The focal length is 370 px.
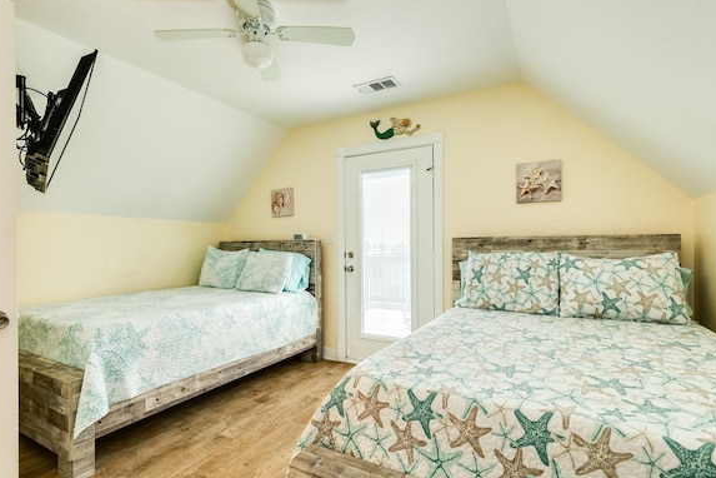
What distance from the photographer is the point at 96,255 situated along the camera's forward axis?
122 inches

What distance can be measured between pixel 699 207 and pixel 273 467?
9.35 ft

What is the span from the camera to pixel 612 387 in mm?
1114

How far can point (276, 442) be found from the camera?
2.07 meters

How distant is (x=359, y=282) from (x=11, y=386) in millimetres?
2502

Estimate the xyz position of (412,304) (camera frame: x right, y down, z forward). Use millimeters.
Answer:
(471, 561, 3128)

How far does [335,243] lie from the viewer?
138 inches

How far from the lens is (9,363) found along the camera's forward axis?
1156 mm

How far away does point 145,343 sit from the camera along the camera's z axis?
202cm

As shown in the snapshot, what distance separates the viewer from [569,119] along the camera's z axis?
2600 millimetres

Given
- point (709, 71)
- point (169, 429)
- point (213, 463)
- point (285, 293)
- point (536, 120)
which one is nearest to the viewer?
point (709, 71)

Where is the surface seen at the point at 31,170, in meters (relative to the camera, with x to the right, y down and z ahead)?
(-2.14, -0.45, 2.44)

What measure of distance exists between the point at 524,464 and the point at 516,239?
1960 mm

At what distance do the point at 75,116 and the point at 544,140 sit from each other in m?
3.23

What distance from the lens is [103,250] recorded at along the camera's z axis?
3132 millimetres

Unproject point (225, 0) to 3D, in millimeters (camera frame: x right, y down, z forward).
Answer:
(-647, -1163, 1824)

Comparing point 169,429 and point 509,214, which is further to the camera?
point 509,214

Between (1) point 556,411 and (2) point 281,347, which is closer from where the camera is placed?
(1) point 556,411

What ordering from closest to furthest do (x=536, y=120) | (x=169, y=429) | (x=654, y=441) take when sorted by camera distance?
(x=654, y=441), (x=169, y=429), (x=536, y=120)

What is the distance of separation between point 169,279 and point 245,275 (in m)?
0.88

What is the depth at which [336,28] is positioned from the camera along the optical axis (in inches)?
67.5

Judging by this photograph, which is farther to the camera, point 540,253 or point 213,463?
point 540,253

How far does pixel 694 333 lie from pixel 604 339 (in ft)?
1.65
